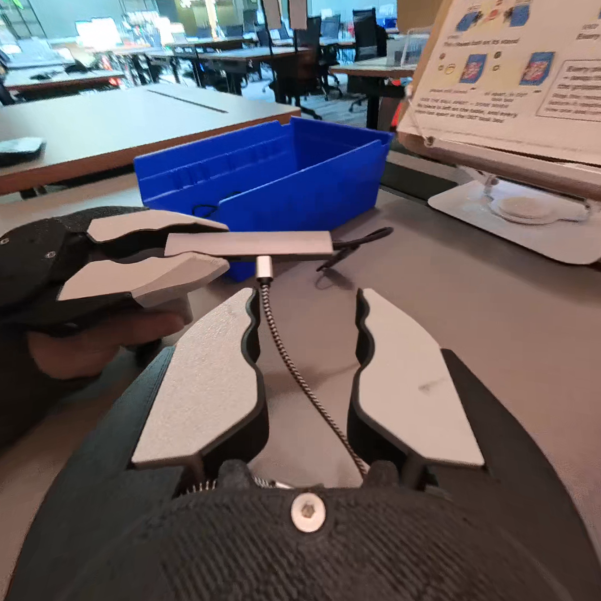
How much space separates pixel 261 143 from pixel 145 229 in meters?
0.38

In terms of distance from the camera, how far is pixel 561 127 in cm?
27.4

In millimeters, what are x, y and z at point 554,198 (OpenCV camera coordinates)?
(383, -152, 431)

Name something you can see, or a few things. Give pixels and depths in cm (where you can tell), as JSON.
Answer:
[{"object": "blue bin", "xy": [261, 173], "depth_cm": 51.4}, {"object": "bench", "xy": [486, 330], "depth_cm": 26.6}, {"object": "hub", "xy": [250, 244], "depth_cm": 18.4}, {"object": "braided cable", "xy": [289, 363]}]

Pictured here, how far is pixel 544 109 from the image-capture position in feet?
0.93

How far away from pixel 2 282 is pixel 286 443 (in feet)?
0.65

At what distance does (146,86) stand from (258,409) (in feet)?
6.54

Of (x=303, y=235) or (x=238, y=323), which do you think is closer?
(x=238, y=323)

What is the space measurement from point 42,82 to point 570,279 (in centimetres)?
309.6

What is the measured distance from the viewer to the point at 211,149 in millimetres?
450

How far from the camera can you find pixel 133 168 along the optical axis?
695 millimetres

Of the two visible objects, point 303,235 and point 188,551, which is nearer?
point 188,551

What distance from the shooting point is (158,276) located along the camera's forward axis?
16.8cm

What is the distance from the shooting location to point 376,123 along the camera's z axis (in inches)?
93.35

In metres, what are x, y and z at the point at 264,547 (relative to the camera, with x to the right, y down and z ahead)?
(-0.006, 0.039, 0.045)

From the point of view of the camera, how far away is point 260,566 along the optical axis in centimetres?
4.3

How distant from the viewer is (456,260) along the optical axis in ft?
1.15

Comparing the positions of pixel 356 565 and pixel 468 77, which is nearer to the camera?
pixel 356 565
